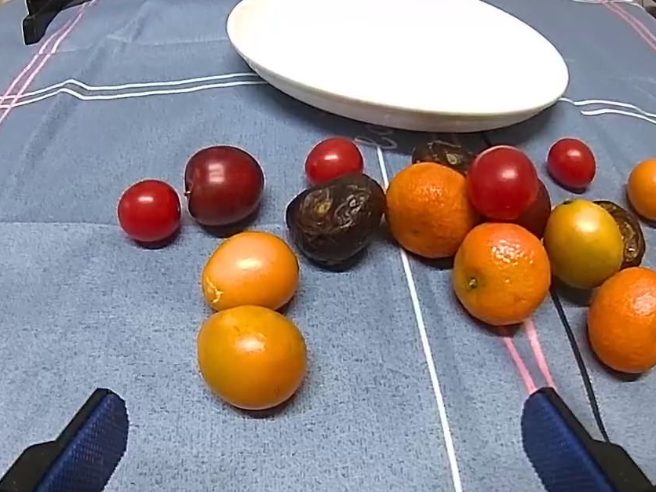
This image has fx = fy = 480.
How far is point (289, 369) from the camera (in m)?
0.160
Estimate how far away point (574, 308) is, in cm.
20.9
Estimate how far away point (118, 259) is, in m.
0.219
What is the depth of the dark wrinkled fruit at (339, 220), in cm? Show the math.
Real size ≈ 3.6 cm
Edge pixels: (325, 184), (353, 256)
Size in the image = √((353 − 325)² + (256 − 184)²) = 77 px
Distance from the camera = focal length × real size / size in the image = 480 × 3.6 / 77 = 22.4 cm
